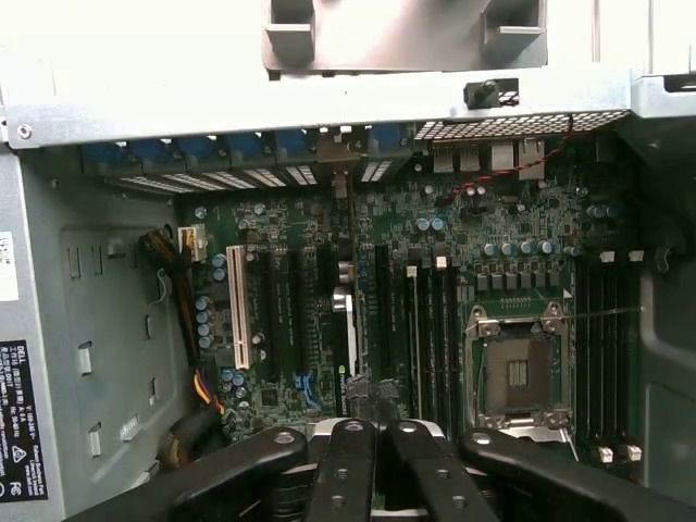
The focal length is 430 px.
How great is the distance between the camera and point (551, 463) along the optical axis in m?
0.09

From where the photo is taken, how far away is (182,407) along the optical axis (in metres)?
0.29

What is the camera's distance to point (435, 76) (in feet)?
0.49

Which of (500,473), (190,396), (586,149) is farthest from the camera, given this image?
(190,396)

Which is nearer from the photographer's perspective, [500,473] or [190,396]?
[500,473]

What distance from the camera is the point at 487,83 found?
14.8 cm

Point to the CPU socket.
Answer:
(517, 372)

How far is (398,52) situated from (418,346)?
0.21 m

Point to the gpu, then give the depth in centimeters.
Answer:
[347, 325], 23.7 centimeters

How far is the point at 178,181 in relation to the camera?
230mm

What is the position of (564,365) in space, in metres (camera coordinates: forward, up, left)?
(0.313, -0.073, -0.160)

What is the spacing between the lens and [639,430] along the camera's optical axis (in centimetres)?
31.3

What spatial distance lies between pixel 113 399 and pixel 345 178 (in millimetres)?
164

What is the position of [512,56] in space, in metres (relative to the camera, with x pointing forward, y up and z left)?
(0.306, 0.152, -0.119)

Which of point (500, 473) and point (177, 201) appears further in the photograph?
point (177, 201)

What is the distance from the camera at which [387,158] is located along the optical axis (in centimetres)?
19.9

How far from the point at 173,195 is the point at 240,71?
10.5 cm

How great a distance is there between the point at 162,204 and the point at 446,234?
195 mm

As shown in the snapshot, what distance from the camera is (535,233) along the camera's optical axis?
0.30 m
